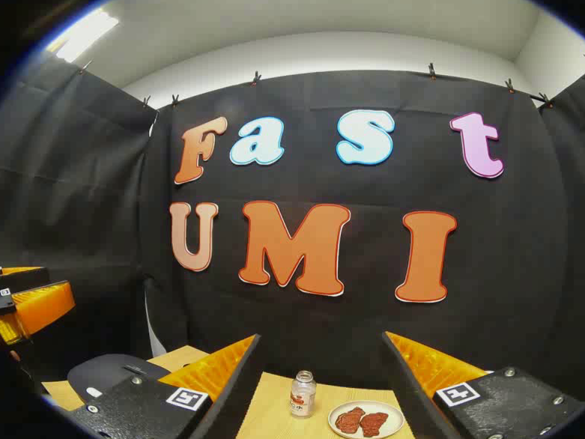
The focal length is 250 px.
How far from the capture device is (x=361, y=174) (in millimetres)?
705

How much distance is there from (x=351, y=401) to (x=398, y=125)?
3.336ft

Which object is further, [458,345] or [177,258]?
[177,258]

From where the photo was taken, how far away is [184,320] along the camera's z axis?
92.5 centimetres

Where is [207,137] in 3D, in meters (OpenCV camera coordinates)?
(-0.380, -0.406, 0.944)

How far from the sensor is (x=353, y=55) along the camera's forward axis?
0.80 m

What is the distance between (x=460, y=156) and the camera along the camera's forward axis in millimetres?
600

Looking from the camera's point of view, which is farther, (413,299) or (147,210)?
(147,210)

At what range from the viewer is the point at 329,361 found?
2.205 feet

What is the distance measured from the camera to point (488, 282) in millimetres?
520

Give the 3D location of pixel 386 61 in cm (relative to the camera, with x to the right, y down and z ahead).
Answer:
(37.3, -77.9, 75.1)

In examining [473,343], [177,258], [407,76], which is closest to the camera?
[473,343]

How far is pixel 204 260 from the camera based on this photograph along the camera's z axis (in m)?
0.89

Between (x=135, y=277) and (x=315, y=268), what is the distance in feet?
2.98

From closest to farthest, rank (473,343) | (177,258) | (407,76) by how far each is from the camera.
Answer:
(473,343) < (407,76) < (177,258)

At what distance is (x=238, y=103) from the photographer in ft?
3.00

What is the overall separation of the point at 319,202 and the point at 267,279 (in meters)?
0.34

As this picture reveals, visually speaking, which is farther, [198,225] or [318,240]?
[198,225]

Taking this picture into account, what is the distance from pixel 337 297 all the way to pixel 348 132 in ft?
2.00

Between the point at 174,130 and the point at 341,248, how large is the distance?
3.430ft

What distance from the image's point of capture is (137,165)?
3.395 feet

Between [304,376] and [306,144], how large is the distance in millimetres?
783

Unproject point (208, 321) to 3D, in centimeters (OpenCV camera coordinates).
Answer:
(-36.4, 47.7, 87.6)
